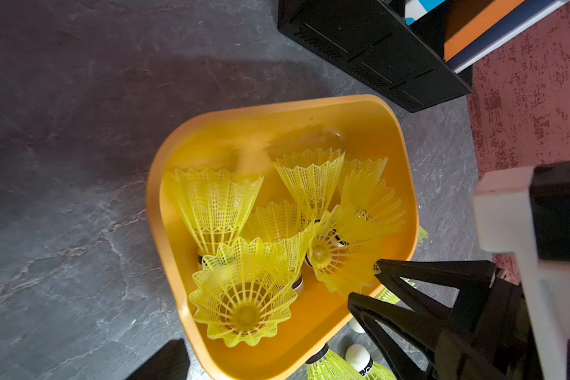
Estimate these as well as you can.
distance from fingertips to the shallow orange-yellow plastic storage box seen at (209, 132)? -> 12.7 cm
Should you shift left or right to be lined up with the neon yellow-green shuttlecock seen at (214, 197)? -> left
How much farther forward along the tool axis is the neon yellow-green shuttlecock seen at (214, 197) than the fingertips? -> 8.4 cm
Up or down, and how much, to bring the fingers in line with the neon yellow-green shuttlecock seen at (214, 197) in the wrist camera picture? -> up by 1.8 cm
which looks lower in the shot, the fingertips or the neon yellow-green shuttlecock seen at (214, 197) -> the fingertips
